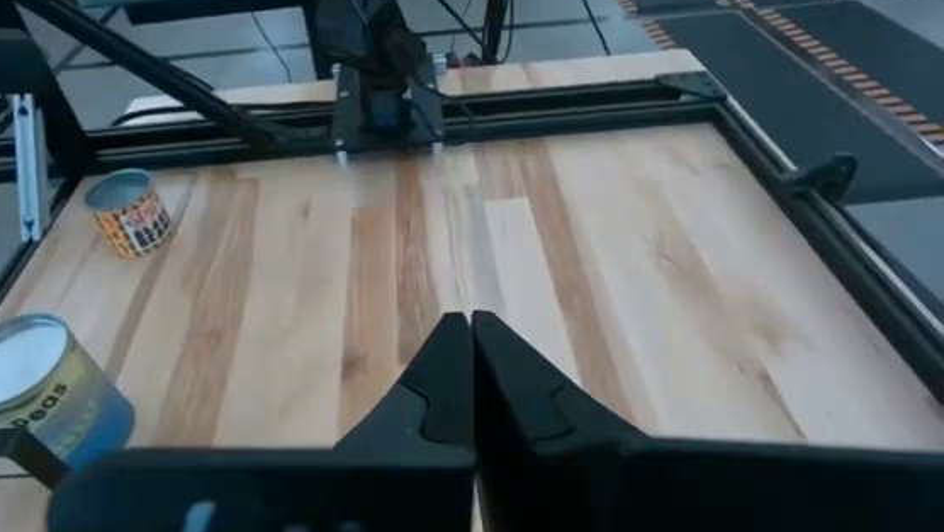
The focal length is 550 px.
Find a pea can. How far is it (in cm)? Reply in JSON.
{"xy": [28, 386], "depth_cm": 31.5}
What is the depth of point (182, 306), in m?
0.48
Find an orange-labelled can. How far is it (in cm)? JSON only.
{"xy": [129, 213], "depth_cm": 50.7}
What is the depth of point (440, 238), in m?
0.52
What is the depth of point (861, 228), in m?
0.47
